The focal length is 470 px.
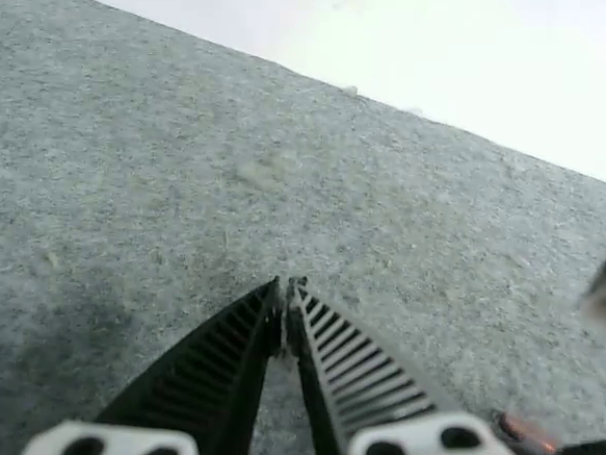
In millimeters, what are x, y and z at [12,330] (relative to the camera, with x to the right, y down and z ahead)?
(-126, 45, 203)

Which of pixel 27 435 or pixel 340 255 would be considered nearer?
pixel 27 435

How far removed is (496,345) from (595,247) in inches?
6.28

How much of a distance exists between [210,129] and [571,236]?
28.8cm

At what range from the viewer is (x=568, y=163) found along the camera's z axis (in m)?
0.447

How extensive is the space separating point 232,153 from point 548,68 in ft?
0.912

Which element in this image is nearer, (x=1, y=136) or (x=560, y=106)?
(x=1, y=136)

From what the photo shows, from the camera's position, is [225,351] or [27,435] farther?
[27,435]

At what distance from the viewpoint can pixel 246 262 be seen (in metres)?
0.263

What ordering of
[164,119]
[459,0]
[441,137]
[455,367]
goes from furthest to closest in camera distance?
[441,137], [459,0], [164,119], [455,367]

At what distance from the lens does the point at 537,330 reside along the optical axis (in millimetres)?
283

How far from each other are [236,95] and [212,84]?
0.023m

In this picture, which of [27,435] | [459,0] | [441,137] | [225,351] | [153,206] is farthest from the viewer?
[441,137]

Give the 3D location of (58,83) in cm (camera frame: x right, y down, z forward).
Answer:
(-18.0, -10.6, 34.4)

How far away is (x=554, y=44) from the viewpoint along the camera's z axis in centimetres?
38.6

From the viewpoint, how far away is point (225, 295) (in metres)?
0.243

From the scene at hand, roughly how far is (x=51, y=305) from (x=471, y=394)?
0.208 metres

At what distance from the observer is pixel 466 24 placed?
0.392 m

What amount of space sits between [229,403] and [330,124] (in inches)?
13.04

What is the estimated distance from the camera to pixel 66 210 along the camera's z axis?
10.16 inches

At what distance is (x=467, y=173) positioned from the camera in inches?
15.48

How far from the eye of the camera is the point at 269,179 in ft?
1.054

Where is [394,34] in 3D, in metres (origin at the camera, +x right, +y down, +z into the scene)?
(0.079, -0.167, 0.410)
